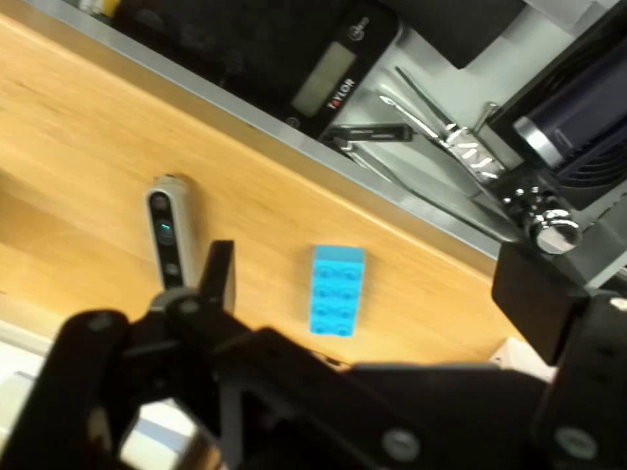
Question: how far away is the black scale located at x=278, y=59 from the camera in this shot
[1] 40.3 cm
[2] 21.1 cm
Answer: [1]

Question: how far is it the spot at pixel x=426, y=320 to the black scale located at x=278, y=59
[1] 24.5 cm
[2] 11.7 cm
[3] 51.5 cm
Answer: [1]

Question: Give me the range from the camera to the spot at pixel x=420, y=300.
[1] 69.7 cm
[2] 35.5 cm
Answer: [2]

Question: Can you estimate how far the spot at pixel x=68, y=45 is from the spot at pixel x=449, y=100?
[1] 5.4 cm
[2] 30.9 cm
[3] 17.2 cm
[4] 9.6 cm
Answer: [2]

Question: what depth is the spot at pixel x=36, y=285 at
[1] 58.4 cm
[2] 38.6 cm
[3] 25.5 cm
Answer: [2]

